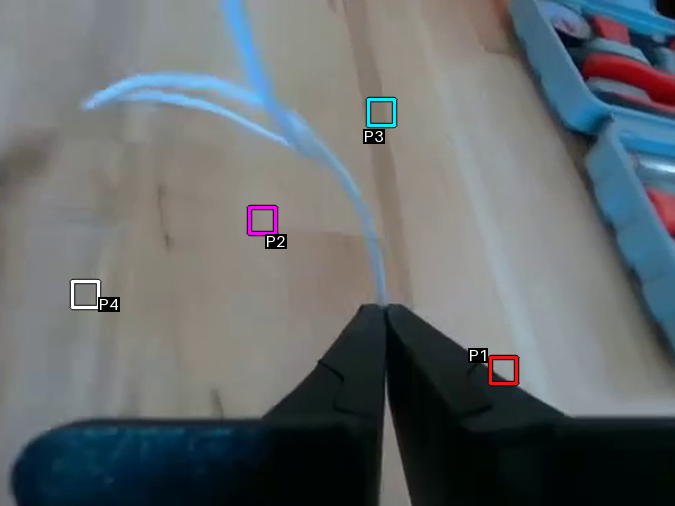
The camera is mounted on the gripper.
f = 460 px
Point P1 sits fifteen centimetres from the camera.
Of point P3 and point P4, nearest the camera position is point P4.
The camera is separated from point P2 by fifteen centimetres.
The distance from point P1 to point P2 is ten centimetres.
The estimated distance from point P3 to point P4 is fourteen centimetres.
